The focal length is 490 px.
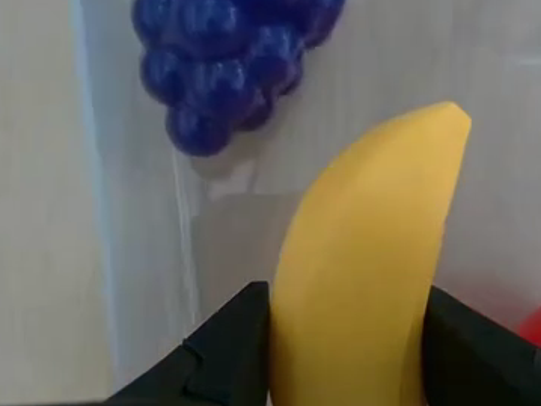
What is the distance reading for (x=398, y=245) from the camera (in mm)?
82

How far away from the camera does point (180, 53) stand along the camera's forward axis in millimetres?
105

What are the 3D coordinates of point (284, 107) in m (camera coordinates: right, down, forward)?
(0.004, -0.027, 0.139)

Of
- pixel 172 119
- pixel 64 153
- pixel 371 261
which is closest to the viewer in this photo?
pixel 371 261

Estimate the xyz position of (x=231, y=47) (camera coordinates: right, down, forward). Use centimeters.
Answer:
(-0.8, -3.2, 10.2)

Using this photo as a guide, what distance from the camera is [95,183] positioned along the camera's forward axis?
13.3cm

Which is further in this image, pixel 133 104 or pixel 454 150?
pixel 133 104

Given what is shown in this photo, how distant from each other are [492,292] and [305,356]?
0.278 feet

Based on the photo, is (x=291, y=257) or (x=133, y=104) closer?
(x=291, y=257)

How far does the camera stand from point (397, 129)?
0.089 meters

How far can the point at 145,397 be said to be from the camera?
0.199 feet

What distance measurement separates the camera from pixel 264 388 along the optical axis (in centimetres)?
8.1

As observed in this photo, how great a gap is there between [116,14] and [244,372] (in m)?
0.109

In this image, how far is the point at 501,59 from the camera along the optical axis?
0.146 meters

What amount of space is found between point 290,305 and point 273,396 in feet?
0.058

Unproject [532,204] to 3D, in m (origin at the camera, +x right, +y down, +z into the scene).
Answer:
(0.080, 0.000, 0.143)

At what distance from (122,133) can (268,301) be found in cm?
6.8

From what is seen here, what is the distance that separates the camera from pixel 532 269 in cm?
14.2

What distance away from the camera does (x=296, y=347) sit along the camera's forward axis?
0.081 meters

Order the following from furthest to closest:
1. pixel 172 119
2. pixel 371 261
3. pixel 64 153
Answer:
pixel 64 153 → pixel 172 119 → pixel 371 261

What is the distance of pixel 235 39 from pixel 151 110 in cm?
4.3

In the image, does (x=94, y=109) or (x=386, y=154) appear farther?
(x=94, y=109)

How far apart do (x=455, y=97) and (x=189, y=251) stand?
90 millimetres
